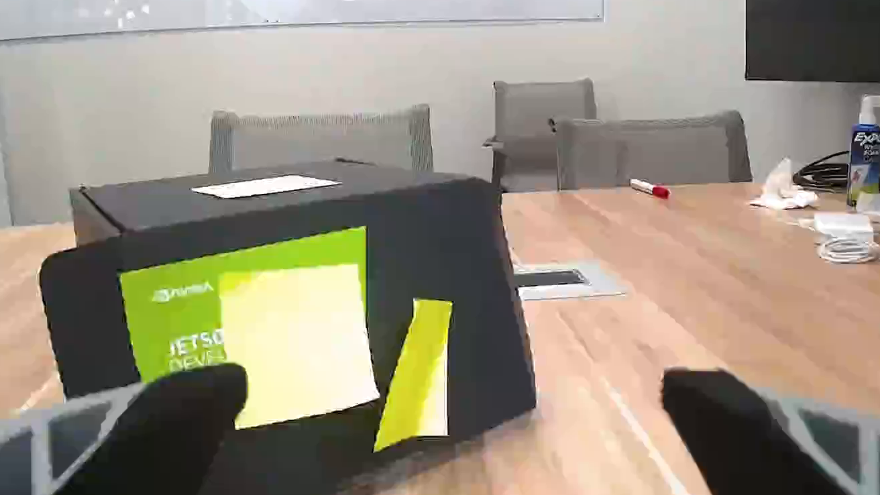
What 3D move in camera directions (left/right, up/down, forward/back) takes the yellow sticky note near 296,333 to the position of the green label near 170,300? (Unit: cm) A rough figure will do. Positive means right and down and forward. Format: JSON
Answer:
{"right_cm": -5, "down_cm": -2, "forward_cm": -3}
Is the yellow sticky note near 296,333 under 10 centimetres wide? Format: JSON
Answer:
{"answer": true}
From the viewpoint of the camera, is the green label to the right or left of the yellow-green sticky note near 415,411? Format: JSON
Answer:
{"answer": "left"}
With the yellow-green sticky note near 415,411 as the reference, is the green label down or up on screen? Format: JSON
Answer:
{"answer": "up"}
